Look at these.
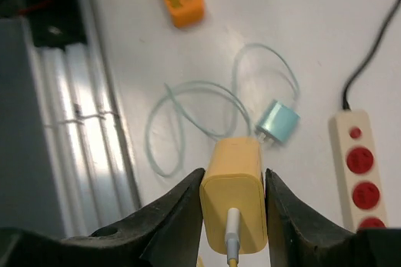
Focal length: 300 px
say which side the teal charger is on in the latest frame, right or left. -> right
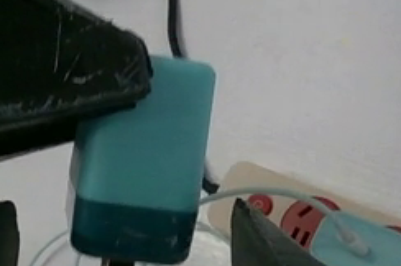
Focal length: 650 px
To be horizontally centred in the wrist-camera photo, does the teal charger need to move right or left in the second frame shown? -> right
